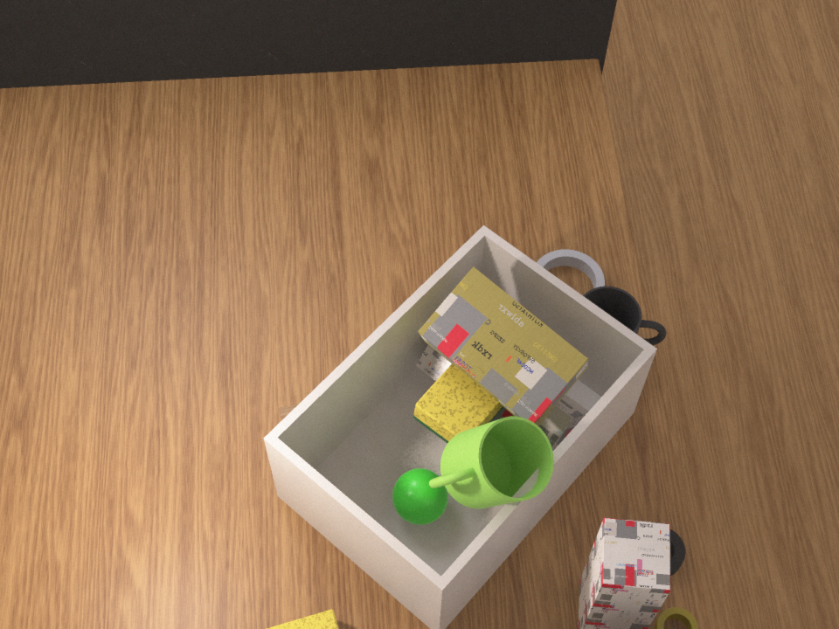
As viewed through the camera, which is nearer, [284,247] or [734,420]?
[284,247]

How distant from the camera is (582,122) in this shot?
1.795 metres

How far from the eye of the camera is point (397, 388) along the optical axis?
157.0 centimetres

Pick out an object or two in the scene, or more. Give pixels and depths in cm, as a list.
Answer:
- ball [419,497]: 142.7 cm

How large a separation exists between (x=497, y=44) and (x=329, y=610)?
87.8cm

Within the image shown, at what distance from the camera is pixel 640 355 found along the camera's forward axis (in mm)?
1407

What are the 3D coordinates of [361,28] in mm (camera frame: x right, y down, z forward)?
(-84, -412, 1765)

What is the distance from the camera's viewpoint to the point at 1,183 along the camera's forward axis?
68.15 inches

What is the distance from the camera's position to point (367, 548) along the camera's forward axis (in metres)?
1.363

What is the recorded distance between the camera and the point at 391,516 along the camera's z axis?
4.863 feet

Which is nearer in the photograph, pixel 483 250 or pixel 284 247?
pixel 483 250

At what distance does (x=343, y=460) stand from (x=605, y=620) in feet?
1.247

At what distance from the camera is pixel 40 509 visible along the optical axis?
1.486 meters

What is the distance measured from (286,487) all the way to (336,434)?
0.324ft

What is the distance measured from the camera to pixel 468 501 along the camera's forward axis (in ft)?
4.415

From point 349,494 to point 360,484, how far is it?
19 millimetres

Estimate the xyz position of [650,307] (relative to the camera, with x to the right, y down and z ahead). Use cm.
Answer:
(50.1, -1.6, 265.2)

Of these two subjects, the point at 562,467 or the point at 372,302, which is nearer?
the point at 562,467
